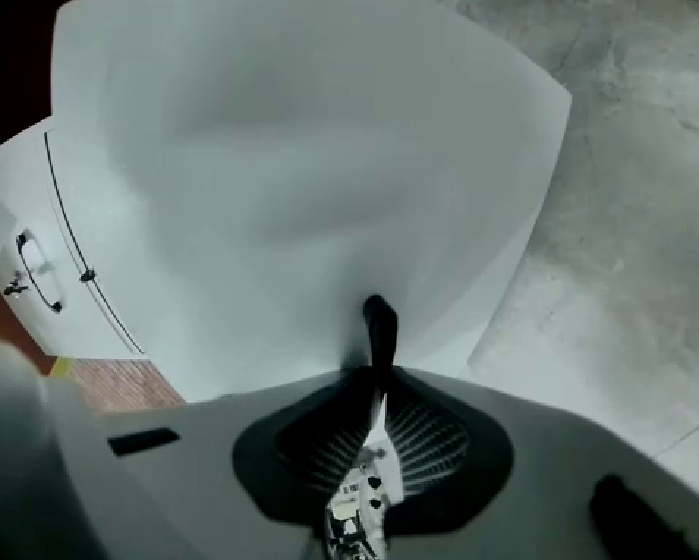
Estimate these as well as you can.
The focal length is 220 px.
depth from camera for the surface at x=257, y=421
about 2.4 in
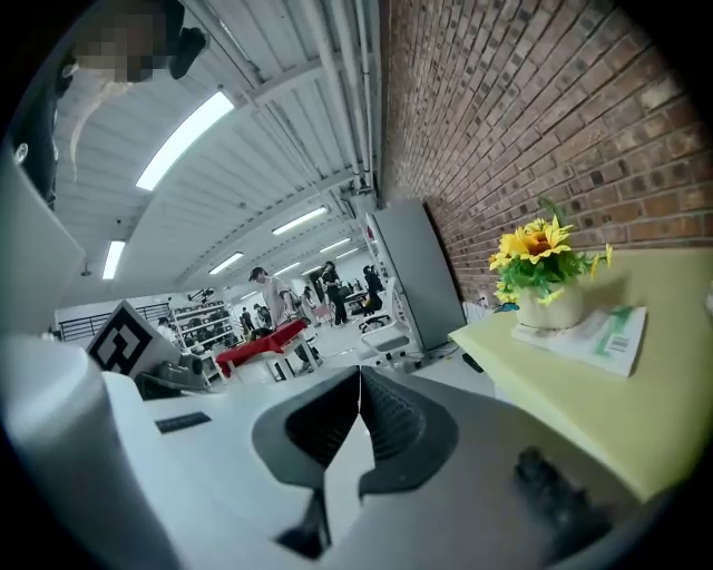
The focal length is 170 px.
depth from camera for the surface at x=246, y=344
about 52.4 in
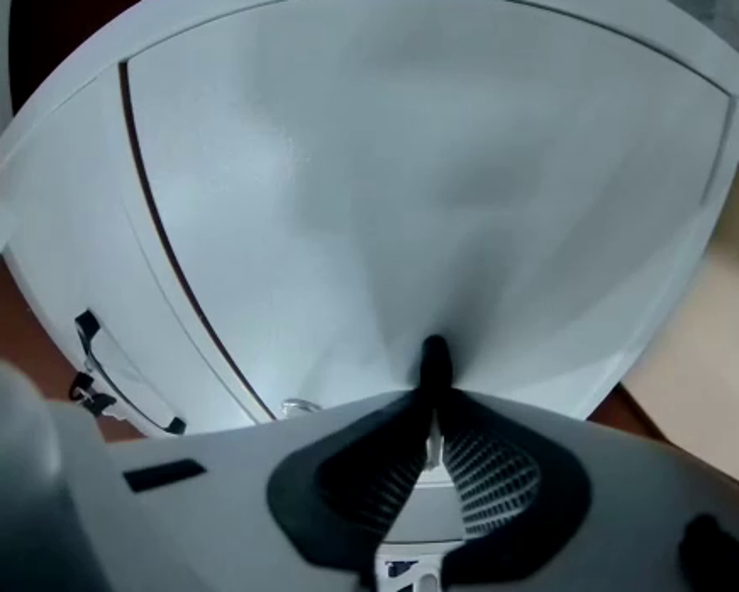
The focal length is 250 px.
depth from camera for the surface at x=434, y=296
about 2.8 in
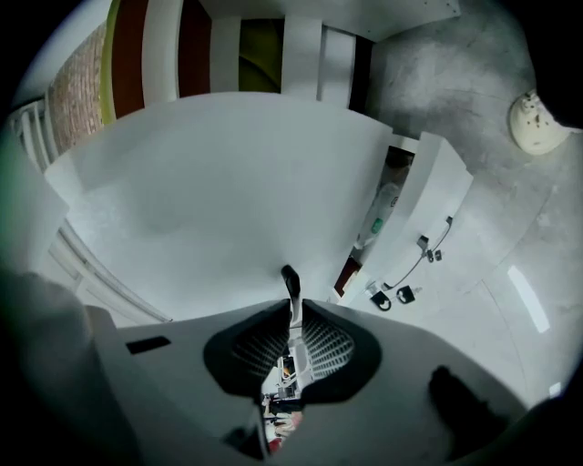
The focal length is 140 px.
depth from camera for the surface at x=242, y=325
about 2.4 in
